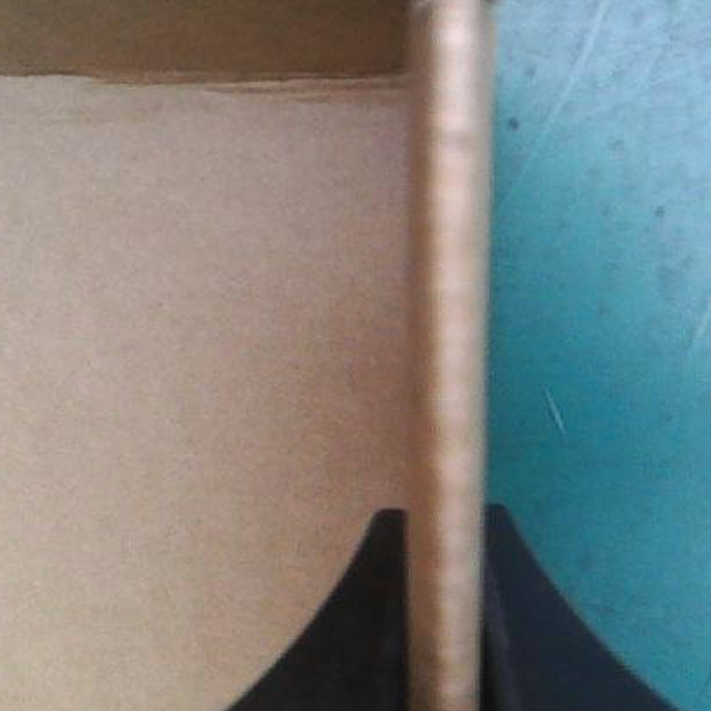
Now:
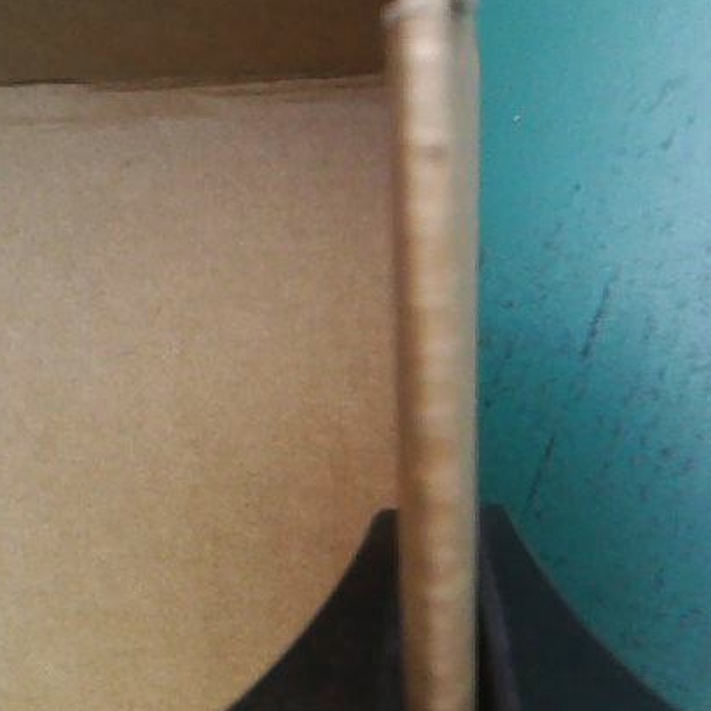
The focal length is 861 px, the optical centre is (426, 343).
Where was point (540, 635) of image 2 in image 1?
on the gripper
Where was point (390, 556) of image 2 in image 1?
on the gripper
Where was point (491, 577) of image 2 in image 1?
on the gripper
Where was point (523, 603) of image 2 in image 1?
on the gripper
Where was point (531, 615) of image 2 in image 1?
on the gripper
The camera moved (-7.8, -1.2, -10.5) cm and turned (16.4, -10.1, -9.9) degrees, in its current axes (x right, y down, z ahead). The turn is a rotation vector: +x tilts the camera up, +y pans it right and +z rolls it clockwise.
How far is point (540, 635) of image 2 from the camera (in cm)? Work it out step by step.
Match in image 1: it moves with the camera, so can't triangulate
Estimated depth ≈ 8.5 cm
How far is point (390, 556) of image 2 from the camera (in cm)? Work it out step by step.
Match in image 1: it moves with the camera, so can't triangulate
Estimated depth ≈ 10.2 cm
